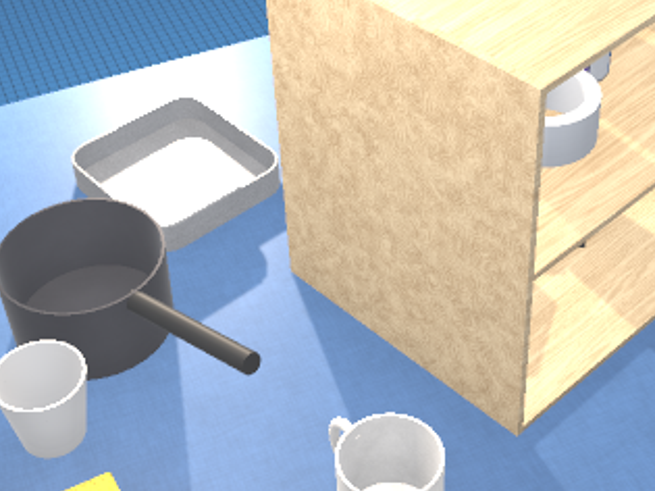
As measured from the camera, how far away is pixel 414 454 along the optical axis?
116.6 centimetres

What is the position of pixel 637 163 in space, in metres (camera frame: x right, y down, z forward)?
(0.284, -0.075, 1.206)

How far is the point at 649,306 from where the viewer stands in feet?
4.400

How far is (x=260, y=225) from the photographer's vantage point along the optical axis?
1473 mm

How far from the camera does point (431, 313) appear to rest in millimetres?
1243

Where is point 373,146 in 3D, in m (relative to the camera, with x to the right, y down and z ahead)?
(0.041, -0.088, 1.175)

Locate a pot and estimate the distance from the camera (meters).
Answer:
(94,273), 1.423 meters

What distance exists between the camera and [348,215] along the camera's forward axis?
1.268m

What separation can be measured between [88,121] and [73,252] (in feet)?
0.893

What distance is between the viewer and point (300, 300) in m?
1.383

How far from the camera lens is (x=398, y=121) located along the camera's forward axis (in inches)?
44.36

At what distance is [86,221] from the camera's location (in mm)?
1392
